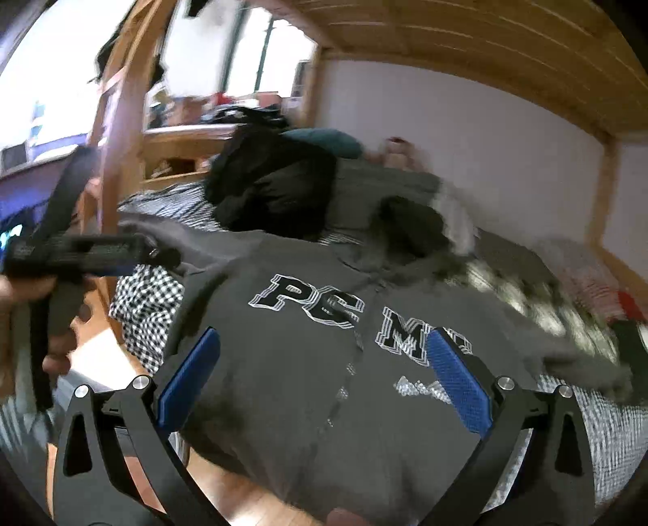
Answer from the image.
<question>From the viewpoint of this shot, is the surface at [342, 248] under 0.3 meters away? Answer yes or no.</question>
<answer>No.</answer>
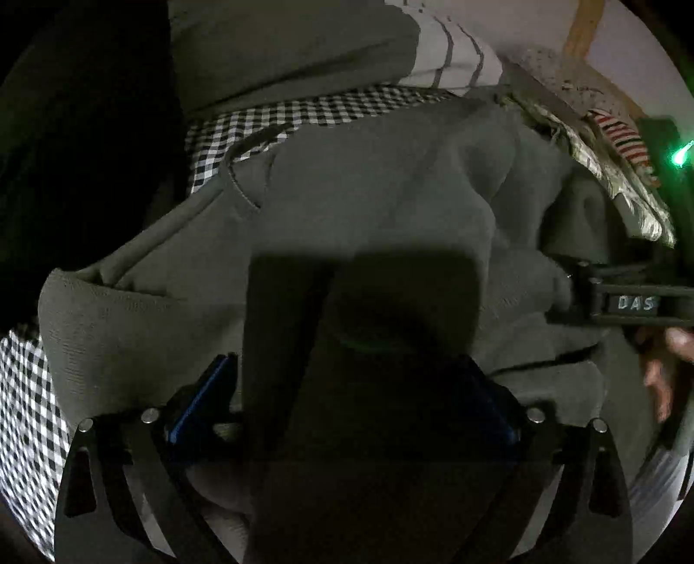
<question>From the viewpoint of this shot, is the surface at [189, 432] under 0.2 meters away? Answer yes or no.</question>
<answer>Yes.</answer>
